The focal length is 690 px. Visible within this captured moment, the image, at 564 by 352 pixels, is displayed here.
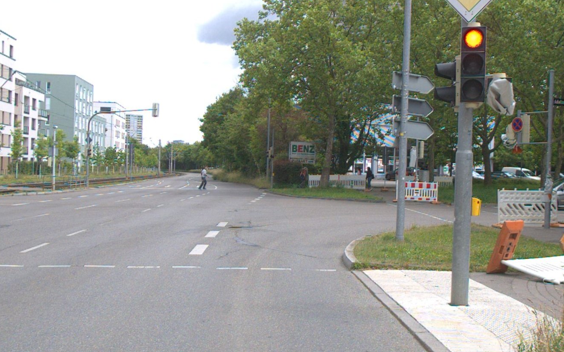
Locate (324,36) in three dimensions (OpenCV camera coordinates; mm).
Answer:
(2623, -8211, 42687)

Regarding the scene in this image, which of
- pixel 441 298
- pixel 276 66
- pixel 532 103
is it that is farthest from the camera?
pixel 276 66

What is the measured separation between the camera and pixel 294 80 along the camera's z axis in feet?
138

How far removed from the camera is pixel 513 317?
24.0 ft

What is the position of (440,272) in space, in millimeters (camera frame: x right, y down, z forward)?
(2472, 1429, 10818)

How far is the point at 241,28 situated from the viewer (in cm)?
4511

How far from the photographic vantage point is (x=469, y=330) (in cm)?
673

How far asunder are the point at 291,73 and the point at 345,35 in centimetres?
625

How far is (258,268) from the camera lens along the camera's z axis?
11.0m

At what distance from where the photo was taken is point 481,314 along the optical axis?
7464 mm

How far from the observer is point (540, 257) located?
12047mm

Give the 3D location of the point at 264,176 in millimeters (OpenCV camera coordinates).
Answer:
(-1485, 27, 60505)

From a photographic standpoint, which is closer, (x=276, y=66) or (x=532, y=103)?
(x=532, y=103)

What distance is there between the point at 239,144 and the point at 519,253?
60873mm

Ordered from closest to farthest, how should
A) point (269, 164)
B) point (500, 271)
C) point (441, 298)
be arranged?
point (441, 298)
point (500, 271)
point (269, 164)

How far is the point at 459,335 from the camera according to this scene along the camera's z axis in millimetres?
6545

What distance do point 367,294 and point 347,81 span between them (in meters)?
34.0

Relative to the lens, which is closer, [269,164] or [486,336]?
[486,336]

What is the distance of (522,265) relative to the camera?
10550mm

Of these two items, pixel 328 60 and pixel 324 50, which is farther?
pixel 328 60

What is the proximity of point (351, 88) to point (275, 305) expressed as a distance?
3322 centimetres

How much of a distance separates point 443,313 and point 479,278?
2956mm

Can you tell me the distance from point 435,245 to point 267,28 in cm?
3267
